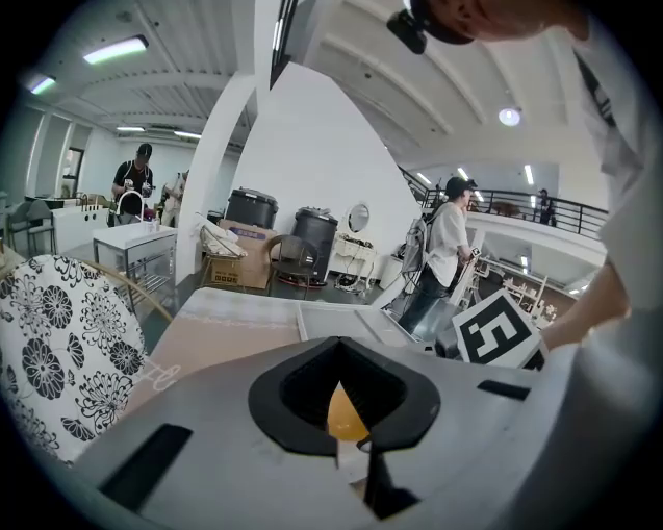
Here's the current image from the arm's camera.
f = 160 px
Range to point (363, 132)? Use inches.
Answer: The depth is 90.4 in.
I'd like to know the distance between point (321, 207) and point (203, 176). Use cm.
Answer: About 171.4 cm apart.
